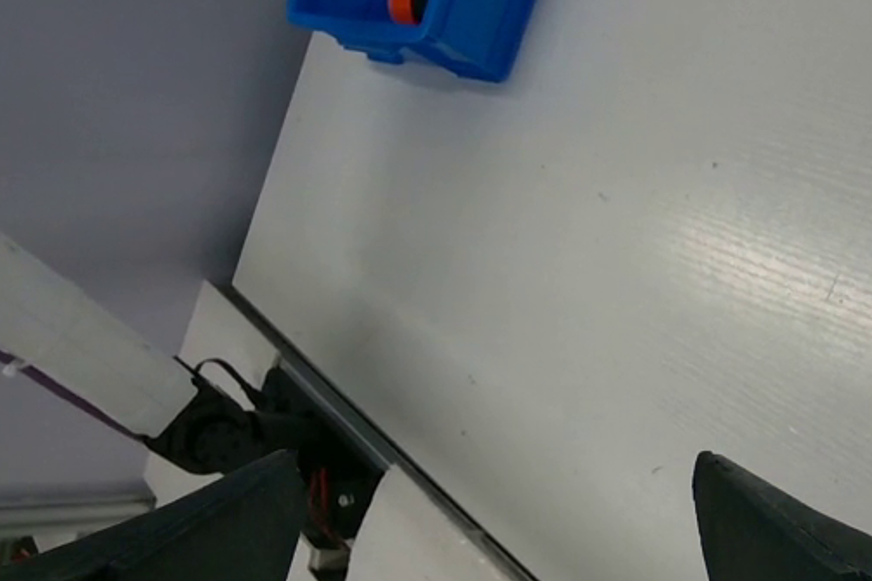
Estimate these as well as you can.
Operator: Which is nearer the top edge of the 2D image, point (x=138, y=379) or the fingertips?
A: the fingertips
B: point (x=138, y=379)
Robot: B
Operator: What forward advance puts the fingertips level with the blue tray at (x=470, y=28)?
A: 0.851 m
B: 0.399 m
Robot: B
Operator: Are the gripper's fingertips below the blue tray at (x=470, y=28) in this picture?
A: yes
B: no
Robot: A
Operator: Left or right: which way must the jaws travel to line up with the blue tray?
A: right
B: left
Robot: B
